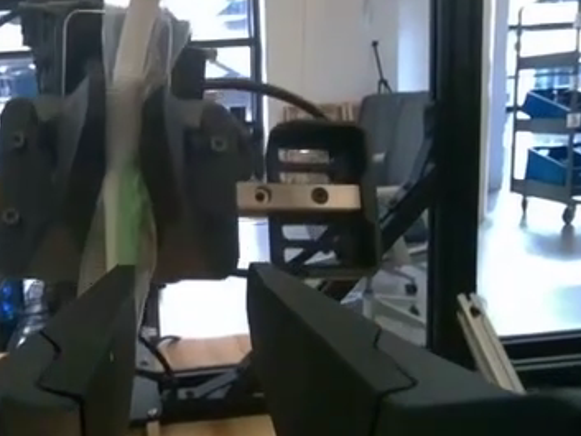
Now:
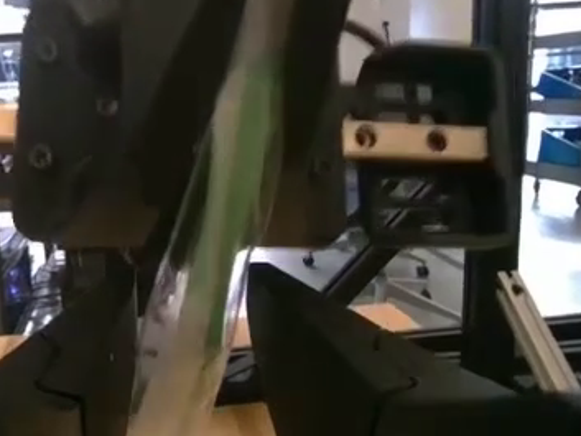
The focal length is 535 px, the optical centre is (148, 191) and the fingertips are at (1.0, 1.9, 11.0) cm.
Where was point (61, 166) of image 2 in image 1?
[25, 222]
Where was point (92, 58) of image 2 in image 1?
[48, 143]
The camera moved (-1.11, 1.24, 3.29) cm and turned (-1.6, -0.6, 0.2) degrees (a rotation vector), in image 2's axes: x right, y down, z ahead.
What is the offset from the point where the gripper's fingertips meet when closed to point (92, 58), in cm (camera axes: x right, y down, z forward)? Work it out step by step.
Same point in image 1: (48, 143)
Lens distortion: small
With the camera's turn undone = (48, 143) rotated by (1.6, 0.6, -0.2) degrees = (53, 128)
Disparity in y = 128 - 58 = 70 px
Pixels from centre = 128 - 191 = -63 px
Depth = (focal length * move down - pixels from centre * move ahead) / disparity = (535 * 1.24 - (-63) * 3.29) / 70 = (663.4 - (-207.27)) / 70 = 870.67 / 70 = 12.4 cm
Right of the camera = (x - centre x) * depth / focal length = (92 - 148) * 12.4 / 535 = -1.3 cm
Down from the camera = (y - centre y) * depth / focal length = (58 - 191) * 12.4 / 535 = -3.1 cm
From the fingertips = (right, down, depth) - fingertips = (-1.3, -3.1, 12.4) - (1.0, 1.9, 11.0) = (-2.3, -5.0, 1.4) cm
Between the fingers? no
